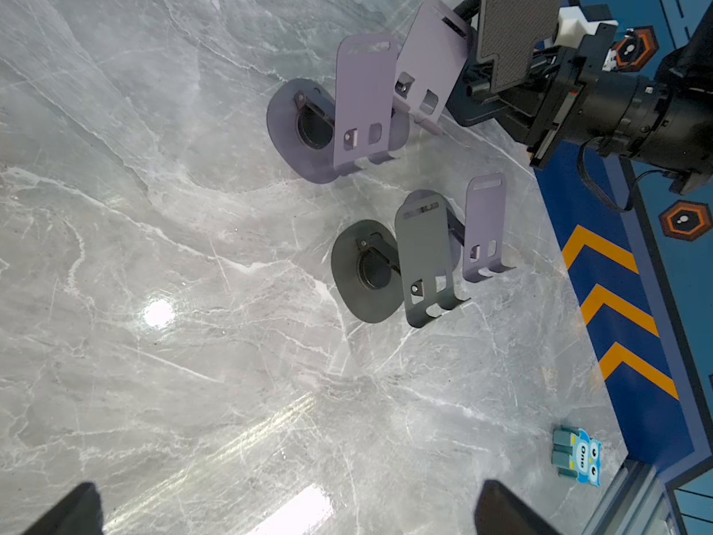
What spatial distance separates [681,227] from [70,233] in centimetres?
63.5

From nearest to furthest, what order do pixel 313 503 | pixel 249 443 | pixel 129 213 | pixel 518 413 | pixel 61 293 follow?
pixel 61 293 → pixel 129 213 → pixel 249 443 → pixel 313 503 → pixel 518 413

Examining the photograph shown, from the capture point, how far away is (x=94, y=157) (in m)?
0.220

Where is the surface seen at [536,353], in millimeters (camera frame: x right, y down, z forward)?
(202, 94, 485)

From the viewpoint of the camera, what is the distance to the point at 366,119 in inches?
11.45

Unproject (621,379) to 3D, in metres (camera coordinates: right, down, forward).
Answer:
(0.370, 0.151, 0.621)

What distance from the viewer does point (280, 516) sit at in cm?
25.7

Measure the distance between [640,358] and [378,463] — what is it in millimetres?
460

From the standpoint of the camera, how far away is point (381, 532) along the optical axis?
12.13 inches

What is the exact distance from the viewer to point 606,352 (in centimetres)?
62.6

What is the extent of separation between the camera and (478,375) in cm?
41.4

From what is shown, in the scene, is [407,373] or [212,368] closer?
[212,368]

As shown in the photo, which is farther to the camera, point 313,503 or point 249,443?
point 313,503

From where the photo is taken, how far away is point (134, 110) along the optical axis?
24.1 cm

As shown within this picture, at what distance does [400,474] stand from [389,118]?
27.0 cm

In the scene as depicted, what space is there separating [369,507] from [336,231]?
0.209 m

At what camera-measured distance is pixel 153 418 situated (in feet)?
0.709

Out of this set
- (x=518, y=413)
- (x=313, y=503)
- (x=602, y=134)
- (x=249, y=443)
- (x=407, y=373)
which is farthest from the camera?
(x=518, y=413)

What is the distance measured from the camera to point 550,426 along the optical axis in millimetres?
477

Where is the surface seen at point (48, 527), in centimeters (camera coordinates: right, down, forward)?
(-6.0, 4.8, 6.5)

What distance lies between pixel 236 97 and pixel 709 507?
0.760m

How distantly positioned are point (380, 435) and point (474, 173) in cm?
29.2

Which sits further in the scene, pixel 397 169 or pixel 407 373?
pixel 397 169
